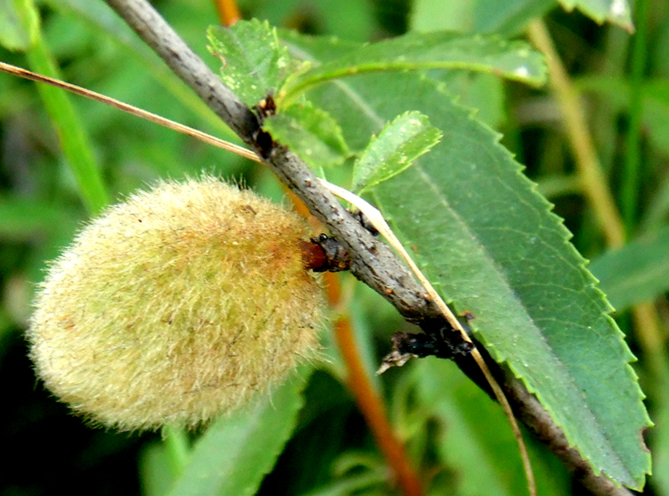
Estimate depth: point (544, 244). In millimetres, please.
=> 83 millimetres
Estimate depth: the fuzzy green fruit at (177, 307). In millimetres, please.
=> 74 millimetres
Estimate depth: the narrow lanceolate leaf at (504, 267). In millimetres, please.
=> 82 millimetres
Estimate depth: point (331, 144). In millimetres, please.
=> 68 millimetres
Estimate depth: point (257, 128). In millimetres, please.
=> 71 millimetres
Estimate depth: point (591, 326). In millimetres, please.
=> 79 millimetres
